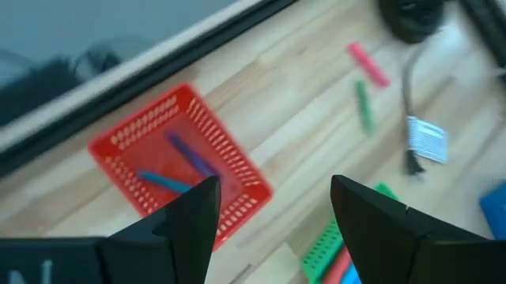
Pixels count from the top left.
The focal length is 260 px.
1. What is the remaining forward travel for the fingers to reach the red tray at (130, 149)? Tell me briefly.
About 16.8 cm along the axis.
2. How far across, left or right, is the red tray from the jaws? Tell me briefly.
Should be 14.9 cm to the left.
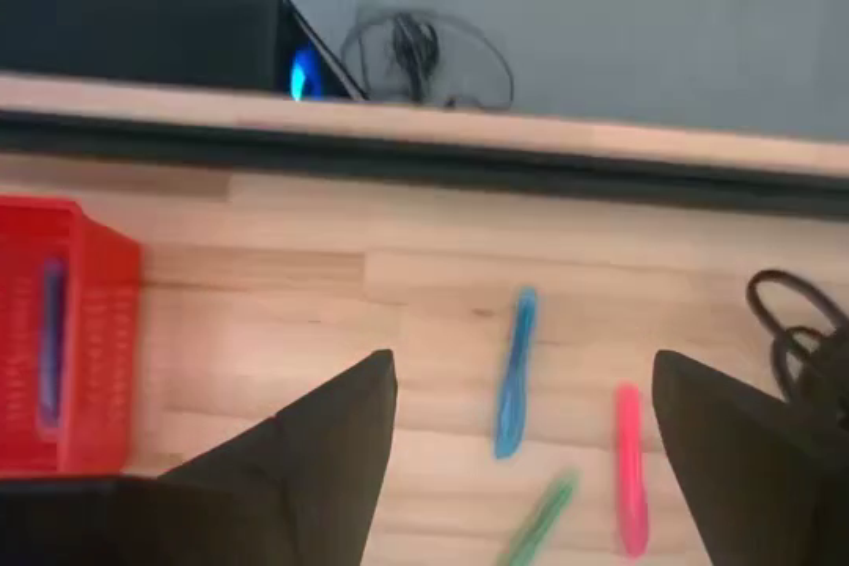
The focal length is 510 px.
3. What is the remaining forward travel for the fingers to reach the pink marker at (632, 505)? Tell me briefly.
About 11.3 cm along the axis.
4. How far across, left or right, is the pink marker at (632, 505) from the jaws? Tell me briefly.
Should be 7.0 cm to the right.
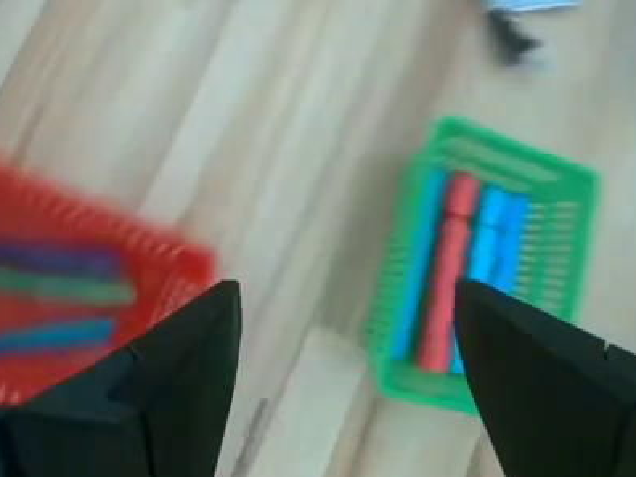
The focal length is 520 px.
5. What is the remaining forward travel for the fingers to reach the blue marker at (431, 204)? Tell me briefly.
About 20.6 cm along the axis.
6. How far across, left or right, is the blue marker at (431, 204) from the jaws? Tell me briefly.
Should be 6.7 cm to the right.
